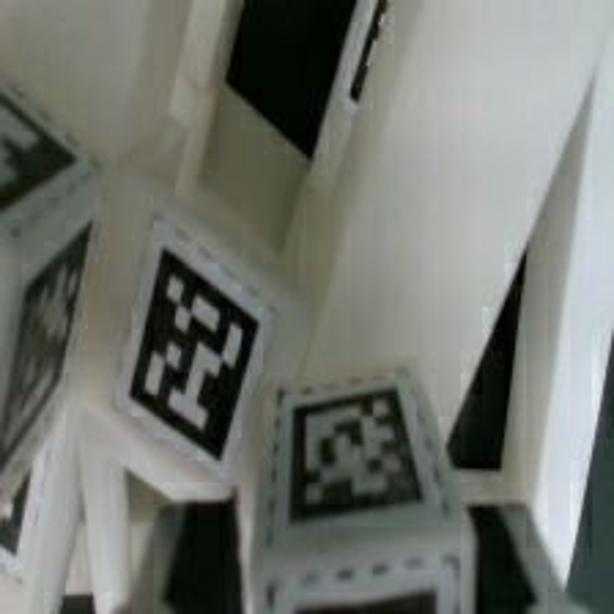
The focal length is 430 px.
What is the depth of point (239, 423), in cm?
8.8
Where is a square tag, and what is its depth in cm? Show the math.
Pixel: (198, 341)
Edges: (132, 337), (260, 367)
Apparent size = √((260 - 132)² + (367 - 337)²) = 131 px
Physical size ≈ 2.5 cm
Distance = focal length × physical size / apparent size = 430 × 2.5 / 131 = 8.2 cm
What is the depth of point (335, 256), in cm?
8.3
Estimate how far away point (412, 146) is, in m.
0.078
